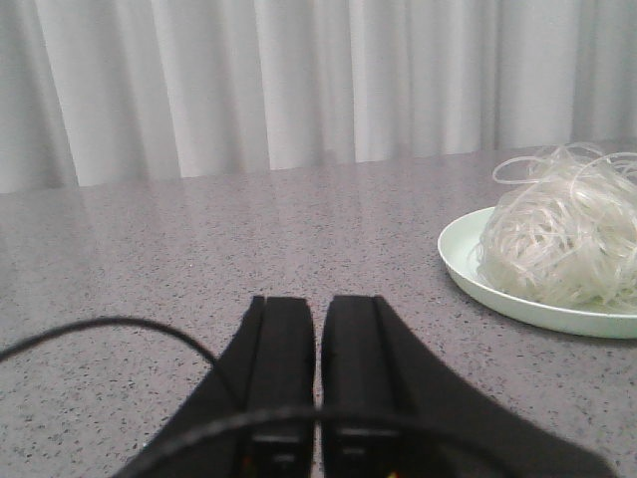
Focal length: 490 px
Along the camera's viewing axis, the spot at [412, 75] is 69 centimeters out.
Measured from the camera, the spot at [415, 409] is 7 centimeters away.
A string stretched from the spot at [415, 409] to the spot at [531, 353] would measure 22 centimeters.
